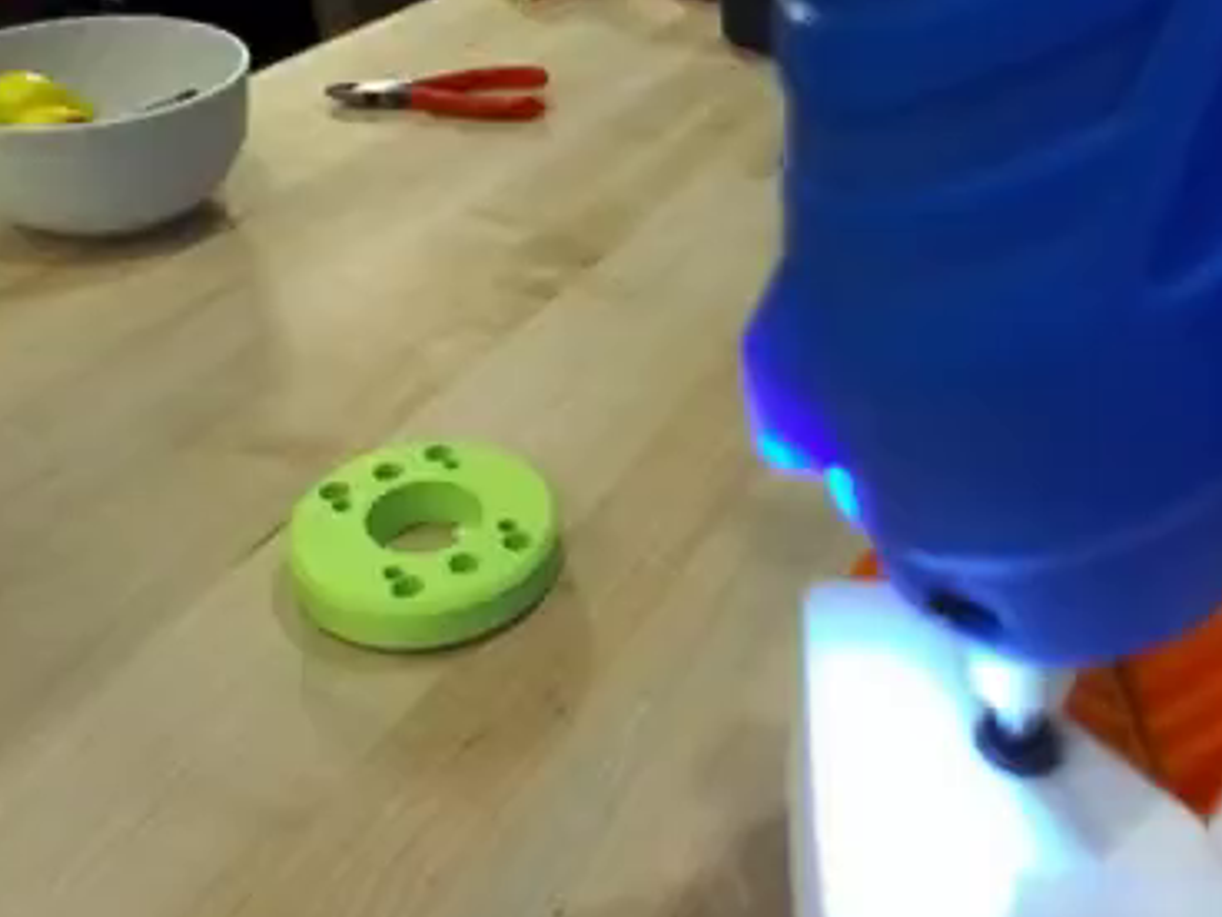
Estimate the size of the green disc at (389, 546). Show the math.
Real size ~ 8.5 cm
Edges: (290, 546), (556, 546)
Size in the image = 556 - 290 = 266 px
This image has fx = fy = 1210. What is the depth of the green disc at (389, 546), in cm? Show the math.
Depth = focal length * real size / size in the image = 1210 * 8.5 / 266 = 38.7 cm
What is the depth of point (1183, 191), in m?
0.098
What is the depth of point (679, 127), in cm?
73.4
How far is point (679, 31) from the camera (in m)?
0.888
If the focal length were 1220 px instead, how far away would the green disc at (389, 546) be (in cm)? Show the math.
Depth = focal length * real size / size in the image = 1220 * 8.5 / 266 = 39.0 cm
